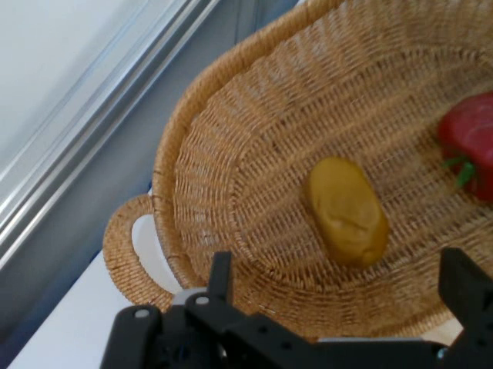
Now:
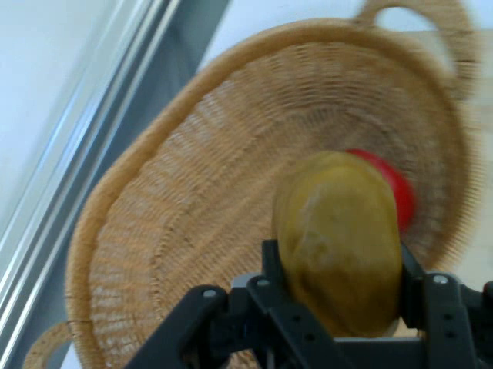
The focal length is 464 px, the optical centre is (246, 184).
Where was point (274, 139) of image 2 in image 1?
[393, 70]
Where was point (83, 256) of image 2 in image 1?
[176, 136]
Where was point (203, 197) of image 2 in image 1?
[304, 112]
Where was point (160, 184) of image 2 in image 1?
[262, 87]
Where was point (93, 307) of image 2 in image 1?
[175, 190]
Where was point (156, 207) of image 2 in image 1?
[252, 110]
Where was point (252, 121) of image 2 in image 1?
[374, 45]
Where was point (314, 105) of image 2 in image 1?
[446, 45]
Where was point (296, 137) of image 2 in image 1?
[419, 73]
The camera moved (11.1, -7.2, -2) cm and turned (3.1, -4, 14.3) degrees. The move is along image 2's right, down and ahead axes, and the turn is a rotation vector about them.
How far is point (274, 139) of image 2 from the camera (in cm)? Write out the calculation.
Match in image 1: (393, 70)
Lens distortion: small
With the camera's turn undone = (393, 70) rotated by (-3.1, 4, -14.3) degrees = (397, 57)
Shift in x = 397 − 274 = 123 px
Pixels from centre = 397 − 246 = 151 px
Depth = (focal length × move right − pixels from centre × move ahead) ÷ shift = (464 × 11.1 − 151 × (-2)) ÷ 123 = (5150.4 − (-302)) ÷ 123 = 5452.4 ÷ 123 = 44.3 cm
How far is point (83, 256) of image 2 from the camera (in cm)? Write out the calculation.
Match in image 1: (176, 136)
Lens distortion: small
With the camera's turn undone = (176, 136) rotated by (-3.1, 4, -14.3) degrees = (202, 176)
Shift in x = 202 − 83 = 119 px
Pixels from centre = 202 − 246 = -44 px
Depth = (focal length × move right − pixels from centre × move ahead) ÷ shift = (464 × 11.1 − (-44) × (-2)) ÷ 119 = (5150.4 − 88) ÷ 119 = 5062.4 ÷ 119 = 42.5 cm
